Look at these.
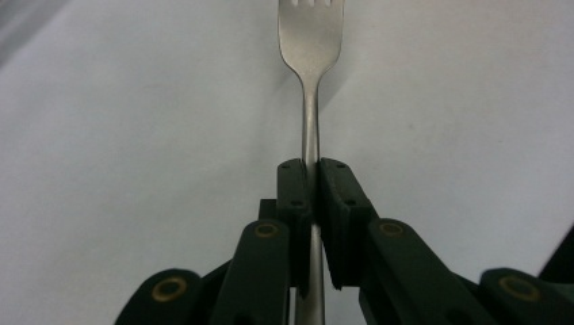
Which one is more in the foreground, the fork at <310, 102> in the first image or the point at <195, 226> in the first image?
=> The fork at <310, 102> in the first image.
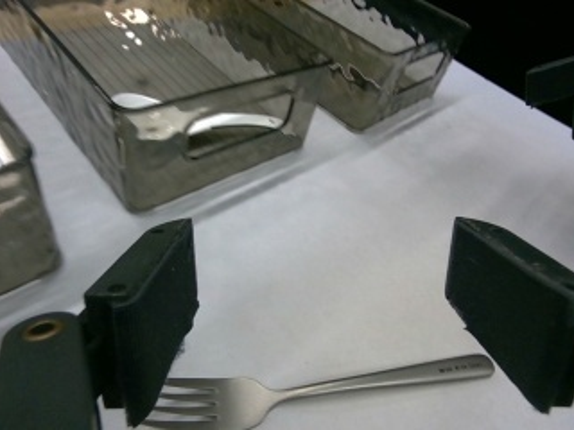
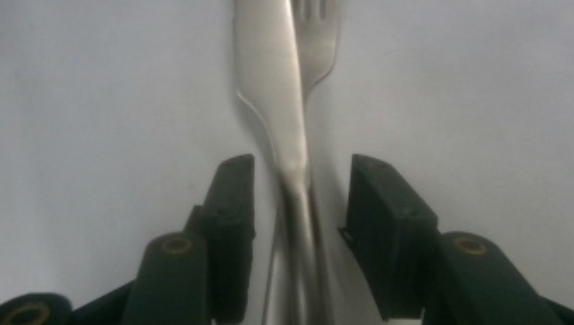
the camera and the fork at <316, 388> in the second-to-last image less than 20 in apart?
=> Yes.
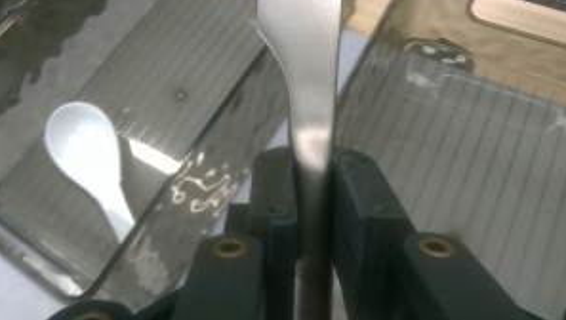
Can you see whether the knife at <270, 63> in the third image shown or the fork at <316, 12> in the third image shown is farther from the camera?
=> The fork.
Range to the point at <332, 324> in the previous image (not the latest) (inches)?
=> Approx. 4.5 in.
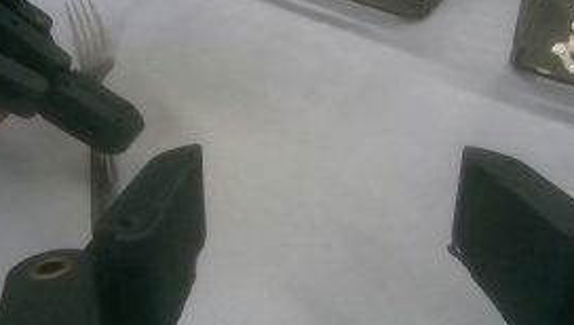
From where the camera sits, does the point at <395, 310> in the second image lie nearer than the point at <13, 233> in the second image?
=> No.
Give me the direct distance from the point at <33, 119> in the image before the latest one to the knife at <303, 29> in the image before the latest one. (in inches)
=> Approx. 10.0 in.
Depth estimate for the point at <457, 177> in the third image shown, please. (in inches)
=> Approx. 4.8 in.
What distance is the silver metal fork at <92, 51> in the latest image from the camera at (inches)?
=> Approx. 12.2 in.
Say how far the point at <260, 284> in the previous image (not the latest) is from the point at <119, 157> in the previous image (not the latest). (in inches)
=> Approx. 8.8 in.
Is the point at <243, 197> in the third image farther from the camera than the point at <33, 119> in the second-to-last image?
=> No.
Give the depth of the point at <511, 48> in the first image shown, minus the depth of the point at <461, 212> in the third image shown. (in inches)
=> 0.8 in.
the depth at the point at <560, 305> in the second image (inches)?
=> Approx. 2.6 in.
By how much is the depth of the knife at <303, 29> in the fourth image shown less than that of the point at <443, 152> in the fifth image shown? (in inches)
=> 4.3 in.
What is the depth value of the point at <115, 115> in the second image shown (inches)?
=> Approx. 7.4 in.
